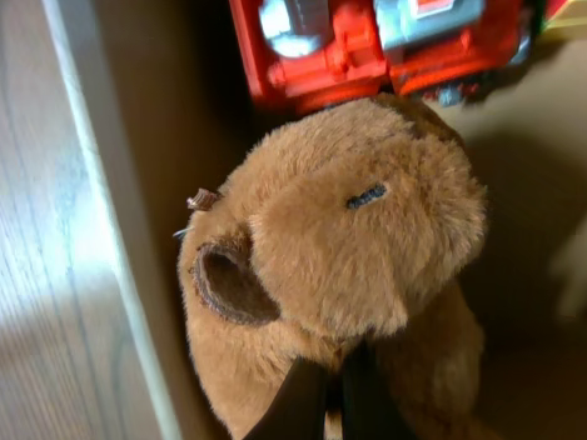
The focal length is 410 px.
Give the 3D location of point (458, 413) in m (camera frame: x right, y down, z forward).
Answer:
(0.039, 0.045, 0.091)

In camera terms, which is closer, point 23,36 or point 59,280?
point 23,36

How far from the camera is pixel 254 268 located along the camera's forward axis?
3.45 inches

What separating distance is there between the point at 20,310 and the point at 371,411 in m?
0.273

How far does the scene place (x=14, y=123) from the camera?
24.1 centimetres

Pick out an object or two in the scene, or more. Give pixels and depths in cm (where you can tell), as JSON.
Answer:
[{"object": "red truck", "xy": [372, 45], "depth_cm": 12.4}, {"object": "white wall", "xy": [99, 183]}]

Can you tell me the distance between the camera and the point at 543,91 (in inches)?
6.18

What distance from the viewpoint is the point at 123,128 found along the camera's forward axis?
0.374ft

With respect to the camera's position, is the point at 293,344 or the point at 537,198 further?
the point at 537,198

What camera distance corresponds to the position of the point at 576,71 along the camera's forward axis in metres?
0.152

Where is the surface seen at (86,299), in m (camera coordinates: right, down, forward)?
(-0.119, 0.046, 0.247)

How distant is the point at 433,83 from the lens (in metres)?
0.138

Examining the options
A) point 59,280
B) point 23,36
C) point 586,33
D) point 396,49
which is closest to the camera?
point 396,49

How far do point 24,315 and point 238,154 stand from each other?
0.192 metres

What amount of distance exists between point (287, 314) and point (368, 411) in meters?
0.027

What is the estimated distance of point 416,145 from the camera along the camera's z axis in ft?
0.280

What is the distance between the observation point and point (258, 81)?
139 mm

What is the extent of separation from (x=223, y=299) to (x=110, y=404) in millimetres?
217
